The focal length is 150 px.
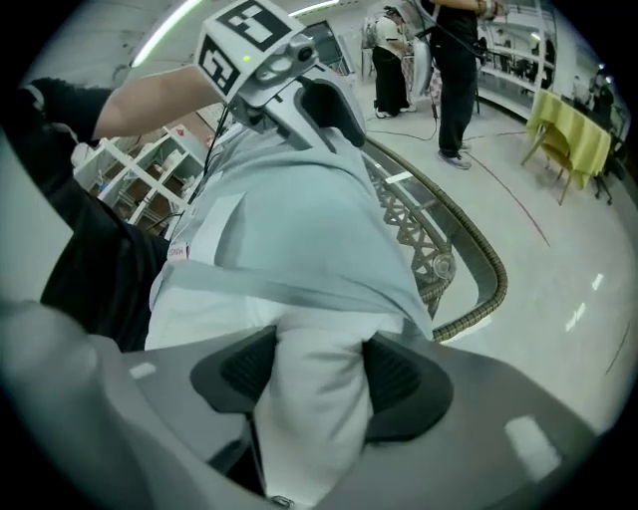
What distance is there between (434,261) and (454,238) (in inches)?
1.85

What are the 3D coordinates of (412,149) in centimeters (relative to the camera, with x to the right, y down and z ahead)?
(91.0, -101.9, 112.9)

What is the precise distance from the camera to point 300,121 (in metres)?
0.116

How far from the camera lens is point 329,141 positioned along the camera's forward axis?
0.446 ft

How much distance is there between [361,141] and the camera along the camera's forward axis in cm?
15.3

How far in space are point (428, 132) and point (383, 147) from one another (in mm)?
1746

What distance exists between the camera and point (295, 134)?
12.4 cm

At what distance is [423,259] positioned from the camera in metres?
0.171

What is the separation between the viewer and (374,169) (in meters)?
0.279

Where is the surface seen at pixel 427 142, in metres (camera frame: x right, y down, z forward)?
(1.092, -1.125, 1.089)

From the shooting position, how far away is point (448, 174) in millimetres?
872

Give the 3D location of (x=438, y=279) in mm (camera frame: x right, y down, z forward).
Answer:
(145, 29, 152)

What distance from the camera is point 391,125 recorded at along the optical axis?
56.68 inches

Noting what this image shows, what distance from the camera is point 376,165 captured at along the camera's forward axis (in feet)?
0.921

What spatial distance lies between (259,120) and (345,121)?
10.3 cm
